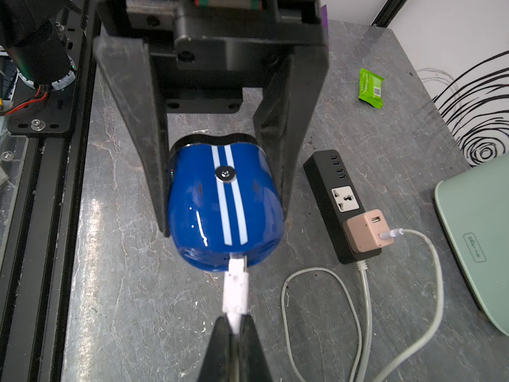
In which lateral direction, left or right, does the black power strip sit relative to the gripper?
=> right
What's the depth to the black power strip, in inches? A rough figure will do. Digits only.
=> 13
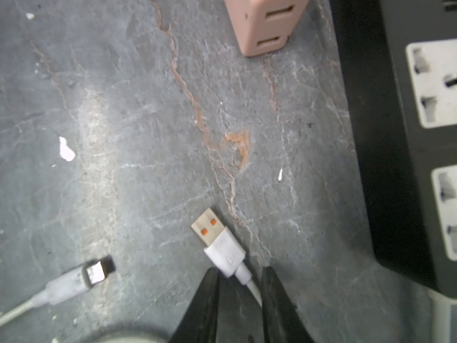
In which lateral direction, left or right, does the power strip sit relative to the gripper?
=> right
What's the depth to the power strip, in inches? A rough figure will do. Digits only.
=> 3
